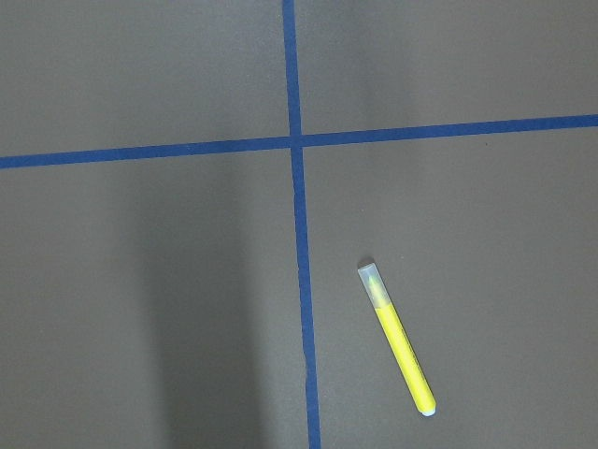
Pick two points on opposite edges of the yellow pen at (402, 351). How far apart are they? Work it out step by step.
True span ≈ 13.8 cm
Endpoints: (366, 266), (430, 414)
Apparent span = sqrt((430 - 366)^2 + (414 - 266)^2) = 161 px
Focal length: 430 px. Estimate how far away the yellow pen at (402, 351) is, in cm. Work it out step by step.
Depth = focal length * true span / apparent span = 430 * 13.8 / 161 = 36.9 cm
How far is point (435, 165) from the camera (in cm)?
36.6
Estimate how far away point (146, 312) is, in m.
0.375
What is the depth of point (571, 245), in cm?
36.6
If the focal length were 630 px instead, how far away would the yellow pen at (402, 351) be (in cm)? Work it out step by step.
Depth = focal length * true span / apparent span = 630 * 13.8 / 161 = 54.0 cm
